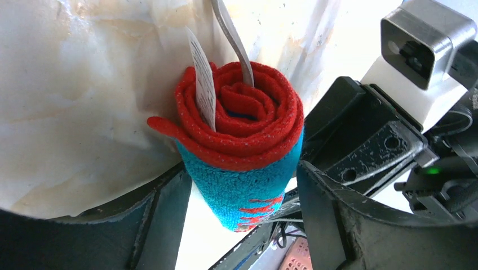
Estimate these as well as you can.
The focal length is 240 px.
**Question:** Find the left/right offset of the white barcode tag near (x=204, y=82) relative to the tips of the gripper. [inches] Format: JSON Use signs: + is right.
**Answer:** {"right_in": -0.6}

